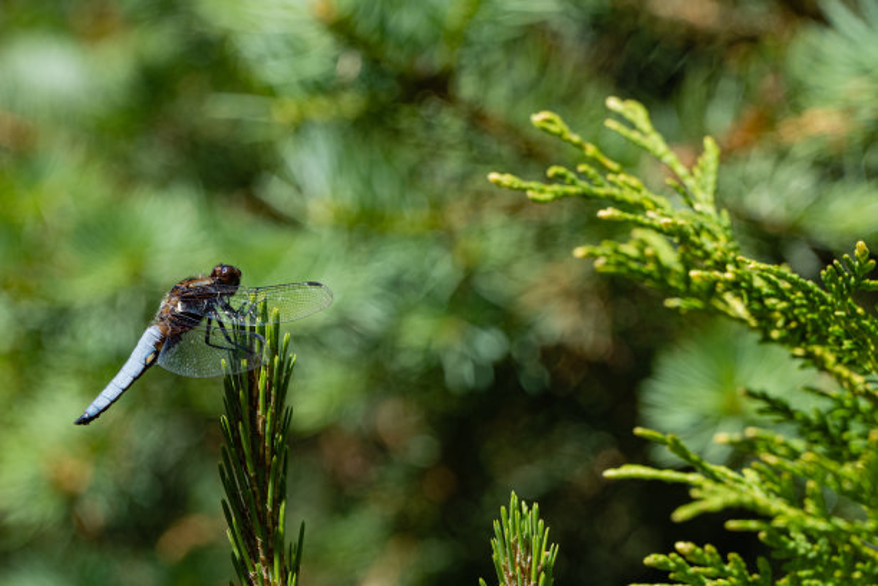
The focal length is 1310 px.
Q: how far away is the dragonfly at pixel <210, 328> from the camera in this shot
A rough figure will do.
A: about 0.26 metres
